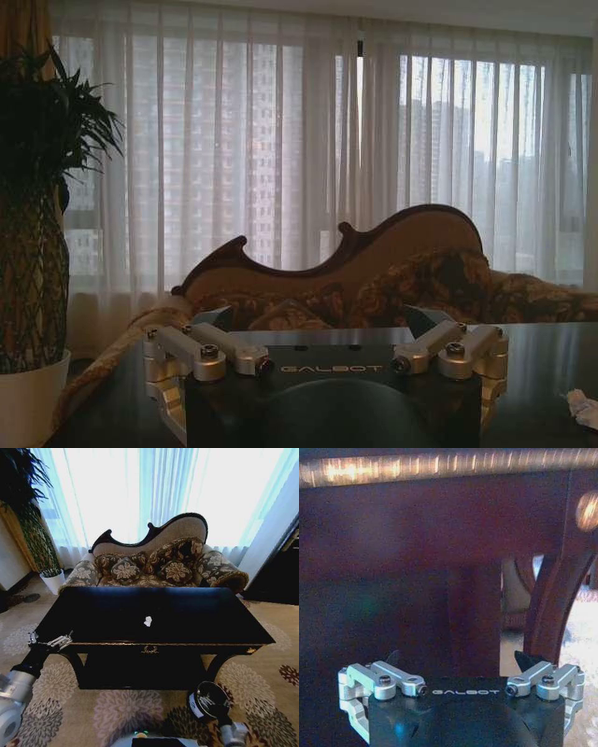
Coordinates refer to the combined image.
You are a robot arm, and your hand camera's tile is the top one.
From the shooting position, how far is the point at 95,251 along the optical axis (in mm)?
2371

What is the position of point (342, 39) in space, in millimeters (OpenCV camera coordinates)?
(292, -1306, 2520)

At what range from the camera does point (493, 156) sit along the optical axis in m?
2.721

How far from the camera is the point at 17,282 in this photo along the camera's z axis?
1.582 metres

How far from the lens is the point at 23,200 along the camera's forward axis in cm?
158.2

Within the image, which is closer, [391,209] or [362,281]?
[362,281]

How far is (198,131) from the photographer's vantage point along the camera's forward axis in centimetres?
239.5

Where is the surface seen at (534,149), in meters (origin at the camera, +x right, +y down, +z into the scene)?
(1.774, -0.609, 2.766)

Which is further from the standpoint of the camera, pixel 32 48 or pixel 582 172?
pixel 582 172

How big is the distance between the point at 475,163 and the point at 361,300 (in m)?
1.632

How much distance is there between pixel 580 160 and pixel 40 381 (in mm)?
3688

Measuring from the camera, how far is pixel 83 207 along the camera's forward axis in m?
2.356

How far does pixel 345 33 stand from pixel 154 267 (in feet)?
6.711

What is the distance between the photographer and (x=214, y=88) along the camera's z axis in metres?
2.398

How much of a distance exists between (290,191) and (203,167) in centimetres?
59.9

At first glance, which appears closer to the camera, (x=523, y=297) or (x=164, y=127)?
(x=523, y=297)

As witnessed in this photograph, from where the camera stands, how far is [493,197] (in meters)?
2.729
